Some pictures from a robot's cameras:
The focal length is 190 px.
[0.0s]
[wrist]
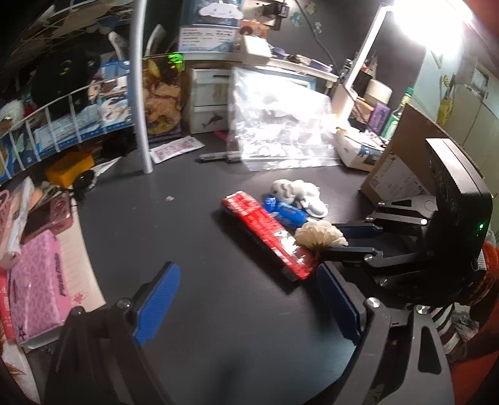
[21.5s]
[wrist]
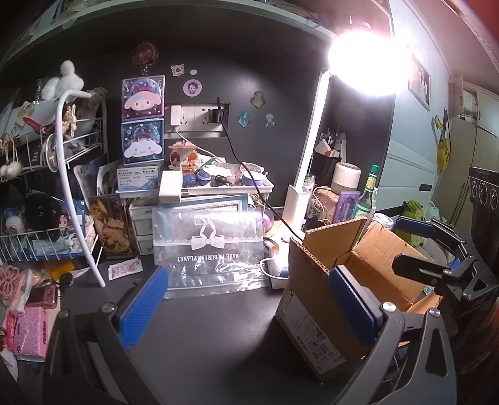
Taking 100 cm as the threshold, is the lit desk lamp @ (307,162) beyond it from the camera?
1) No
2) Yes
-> 1) No
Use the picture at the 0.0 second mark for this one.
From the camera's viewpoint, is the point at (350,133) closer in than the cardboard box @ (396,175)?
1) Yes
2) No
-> 2) No
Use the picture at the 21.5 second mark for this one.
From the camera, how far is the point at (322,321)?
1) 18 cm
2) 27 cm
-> 1) 18 cm
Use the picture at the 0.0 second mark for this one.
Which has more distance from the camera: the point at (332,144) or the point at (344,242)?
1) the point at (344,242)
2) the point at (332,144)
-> 2) the point at (332,144)
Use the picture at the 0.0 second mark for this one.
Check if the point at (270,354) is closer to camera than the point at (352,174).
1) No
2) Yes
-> 2) Yes
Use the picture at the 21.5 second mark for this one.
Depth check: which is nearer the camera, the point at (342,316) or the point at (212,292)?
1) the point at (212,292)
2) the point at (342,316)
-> 2) the point at (342,316)
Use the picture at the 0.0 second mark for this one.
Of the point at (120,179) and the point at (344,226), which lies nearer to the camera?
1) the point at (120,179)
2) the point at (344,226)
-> 2) the point at (344,226)
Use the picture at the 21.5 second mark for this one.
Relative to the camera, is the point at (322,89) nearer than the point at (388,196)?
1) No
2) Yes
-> 2) Yes
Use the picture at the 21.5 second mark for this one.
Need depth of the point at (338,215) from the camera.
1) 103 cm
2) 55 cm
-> 2) 55 cm
